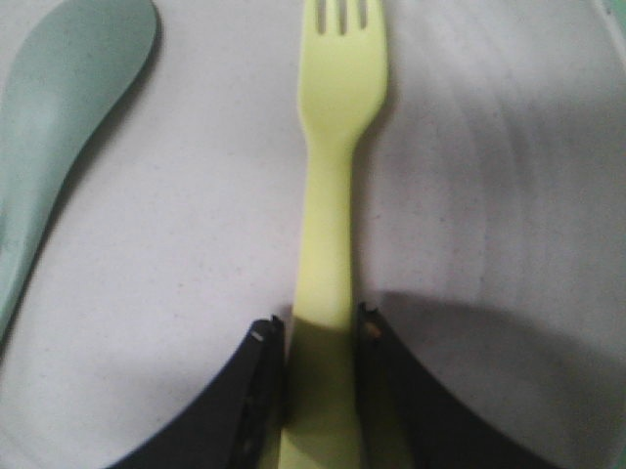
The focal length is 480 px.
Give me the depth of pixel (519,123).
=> ~13.3 cm
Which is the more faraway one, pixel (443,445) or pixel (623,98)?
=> Pixel (623,98)
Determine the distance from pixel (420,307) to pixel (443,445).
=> ~6.9 cm
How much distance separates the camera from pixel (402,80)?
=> ~13.9 cm
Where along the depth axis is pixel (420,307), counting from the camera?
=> ~13.2 cm
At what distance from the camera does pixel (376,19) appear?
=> ~13.3 cm
